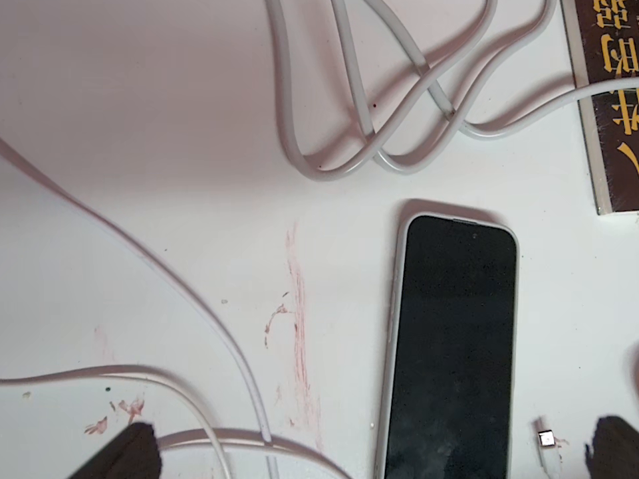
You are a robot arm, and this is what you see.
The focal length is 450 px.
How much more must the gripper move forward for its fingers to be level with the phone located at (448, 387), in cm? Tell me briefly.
10.7 cm.
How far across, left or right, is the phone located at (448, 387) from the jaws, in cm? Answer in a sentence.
I'd say 3.9 cm to the right.
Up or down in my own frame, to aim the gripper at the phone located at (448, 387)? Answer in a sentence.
Go down.
